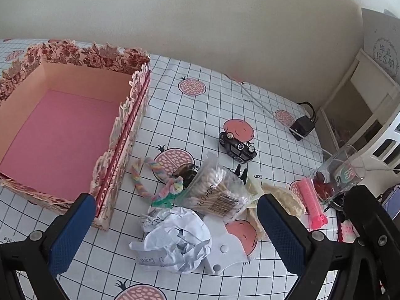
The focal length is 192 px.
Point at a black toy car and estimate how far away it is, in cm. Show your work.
Location: (236, 147)
Edge pixels: (219, 134), (253, 158)
Size in the image = √((253 - 219)² + (158 - 134)²) = 42 px
True size ≈ 7.1 cm
Depth = focal length × true size / size in the image = 192 × 7.1 / 42 = 32.5 cm
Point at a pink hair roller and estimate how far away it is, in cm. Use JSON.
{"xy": [311, 200], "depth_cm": 27.9}
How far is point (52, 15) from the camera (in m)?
0.465
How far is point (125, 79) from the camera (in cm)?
30.3
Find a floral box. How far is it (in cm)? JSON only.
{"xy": [51, 125], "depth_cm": 28.7}
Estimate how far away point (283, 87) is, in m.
0.542
